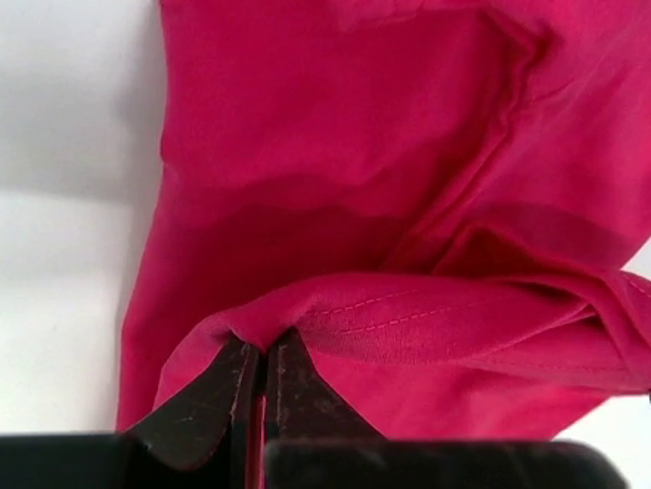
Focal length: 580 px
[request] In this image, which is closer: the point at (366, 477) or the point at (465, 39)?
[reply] It looks like the point at (366, 477) is nearer.
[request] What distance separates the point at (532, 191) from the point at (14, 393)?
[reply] Approximately 18.1 centimeters.
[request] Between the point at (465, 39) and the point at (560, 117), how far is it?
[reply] My estimate is 4.3 centimeters.
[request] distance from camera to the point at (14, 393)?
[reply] The point at (14, 393) sits about 18.1 centimeters away.
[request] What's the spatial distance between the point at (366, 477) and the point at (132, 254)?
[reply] Roughly 14.6 centimeters in a straight line.
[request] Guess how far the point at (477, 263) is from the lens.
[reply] It's roughly 18.4 centimeters from the lens.
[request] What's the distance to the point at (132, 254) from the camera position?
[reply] About 16.5 centimeters from the camera.
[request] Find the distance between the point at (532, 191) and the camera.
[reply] 19.0 centimeters or so.
